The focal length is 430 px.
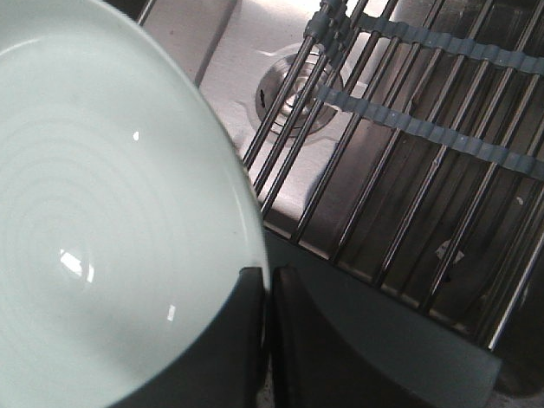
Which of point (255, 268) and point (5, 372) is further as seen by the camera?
point (5, 372)

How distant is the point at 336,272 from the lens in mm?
256

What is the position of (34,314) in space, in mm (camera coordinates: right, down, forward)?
(-81, 38, 148)

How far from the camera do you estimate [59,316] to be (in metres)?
0.144

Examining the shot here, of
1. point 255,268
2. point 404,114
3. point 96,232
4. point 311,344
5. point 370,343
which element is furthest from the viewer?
point 404,114

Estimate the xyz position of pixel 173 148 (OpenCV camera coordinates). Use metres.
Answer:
(-0.030, -0.017, 0.130)

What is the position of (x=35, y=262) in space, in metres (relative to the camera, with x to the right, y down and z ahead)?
(-0.081, 0.020, 0.149)

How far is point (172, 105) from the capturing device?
0.128 meters

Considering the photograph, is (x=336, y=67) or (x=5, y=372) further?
(x=336, y=67)

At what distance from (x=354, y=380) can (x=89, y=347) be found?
10.3 centimetres

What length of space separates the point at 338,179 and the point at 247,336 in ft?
1.189

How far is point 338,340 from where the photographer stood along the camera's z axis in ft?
0.268

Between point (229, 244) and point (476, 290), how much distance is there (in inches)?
11.08

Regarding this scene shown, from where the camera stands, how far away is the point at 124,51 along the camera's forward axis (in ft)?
0.432

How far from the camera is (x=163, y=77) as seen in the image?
127 mm

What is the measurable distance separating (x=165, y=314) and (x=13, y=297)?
6.3 centimetres

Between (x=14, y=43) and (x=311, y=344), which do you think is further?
(x=14, y=43)

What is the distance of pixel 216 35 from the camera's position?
1.896 feet

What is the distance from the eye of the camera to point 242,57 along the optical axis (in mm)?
555

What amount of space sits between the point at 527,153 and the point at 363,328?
0.574ft

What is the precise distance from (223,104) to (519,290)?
0.396m

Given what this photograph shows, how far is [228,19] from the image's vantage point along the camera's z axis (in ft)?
1.850

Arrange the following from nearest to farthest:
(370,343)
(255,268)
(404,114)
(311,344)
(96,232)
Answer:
1. (311,344)
2. (255,268)
3. (96,232)
4. (370,343)
5. (404,114)
